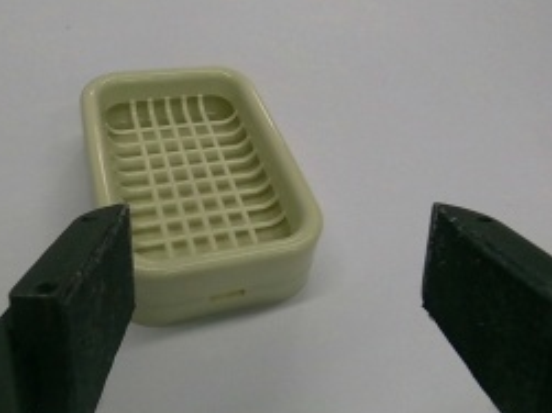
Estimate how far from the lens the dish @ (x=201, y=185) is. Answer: 21.0 centimeters
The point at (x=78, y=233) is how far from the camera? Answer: 8.5 centimeters
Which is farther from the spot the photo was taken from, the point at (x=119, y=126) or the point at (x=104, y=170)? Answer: The point at (x=119, y=126)
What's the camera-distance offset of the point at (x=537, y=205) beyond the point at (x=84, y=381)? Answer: 19.6 centimeters
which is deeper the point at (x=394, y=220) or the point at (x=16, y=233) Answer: The point at (x=394, y=220)
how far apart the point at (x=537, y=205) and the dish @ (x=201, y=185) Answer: 18.2 centimeters
